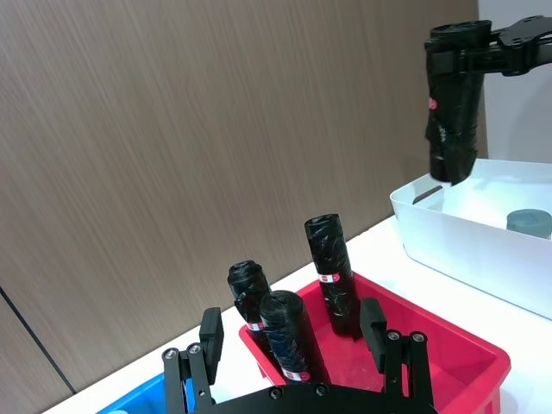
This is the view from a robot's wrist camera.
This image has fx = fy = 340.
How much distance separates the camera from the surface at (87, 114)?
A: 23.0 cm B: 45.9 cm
B
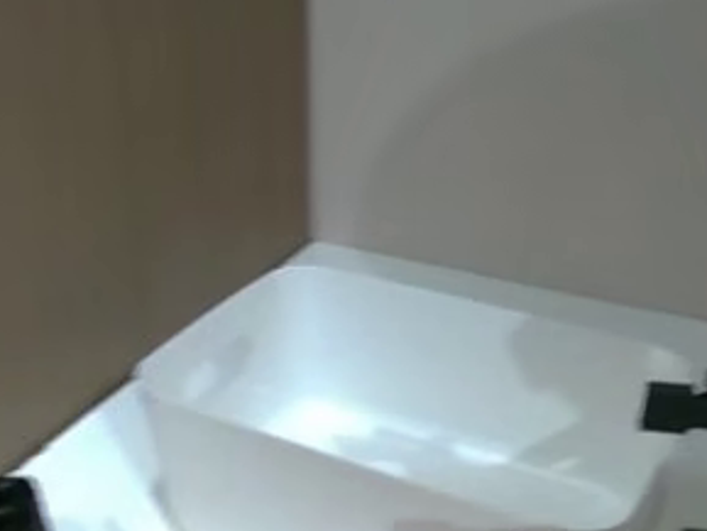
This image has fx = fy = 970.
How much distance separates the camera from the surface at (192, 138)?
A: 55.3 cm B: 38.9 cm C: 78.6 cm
C
